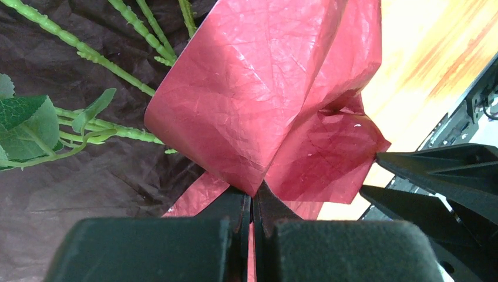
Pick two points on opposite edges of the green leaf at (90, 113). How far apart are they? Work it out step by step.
True size ≈ 3.2 cm
Endpoints: (75, 131), (112, 88)
Size in the image = √((112 − 75)² + (131 − 88)²) = 57 px
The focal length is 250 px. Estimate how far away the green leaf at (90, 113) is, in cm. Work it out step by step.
Distance from the camera = focal length × true size / size in the image = 250 × 3.2 / 57 = 14.0 cm
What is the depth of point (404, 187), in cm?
40.8
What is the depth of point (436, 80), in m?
0.370
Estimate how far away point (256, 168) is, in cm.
9.7
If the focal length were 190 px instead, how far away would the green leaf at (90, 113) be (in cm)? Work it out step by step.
Distance from the camera = focal length × true size / size in the image = 190 × 3.2 / 57 = 10.7 cm
